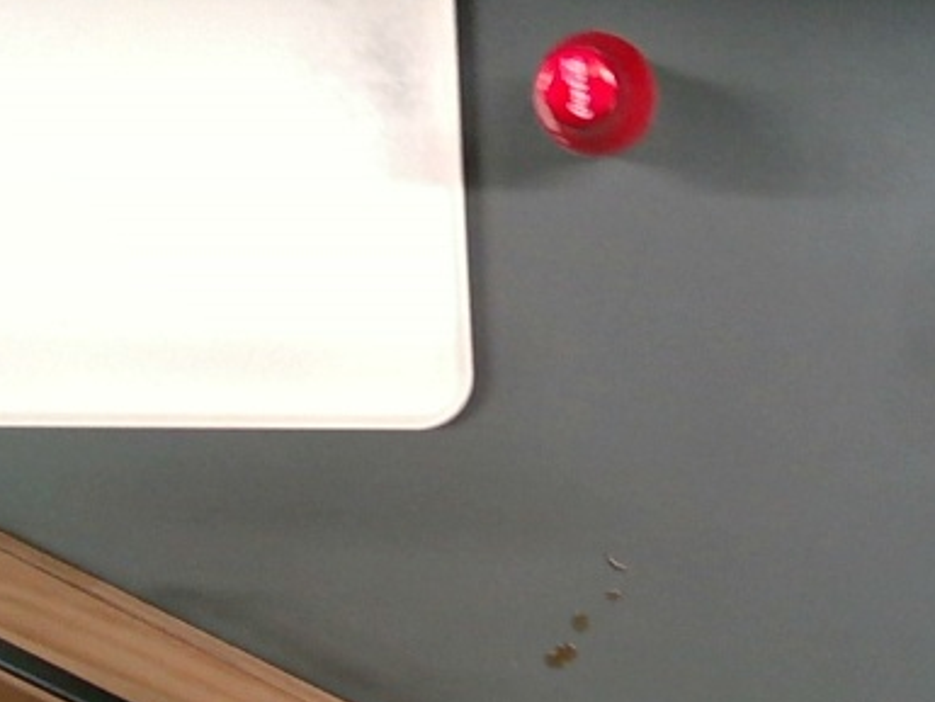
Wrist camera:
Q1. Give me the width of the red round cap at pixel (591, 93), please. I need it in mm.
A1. It's about 53 millimeters across.

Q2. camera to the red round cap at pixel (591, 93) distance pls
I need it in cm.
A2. The red round cap at pixel (591, 93) sits about 38.6 centimeters away.

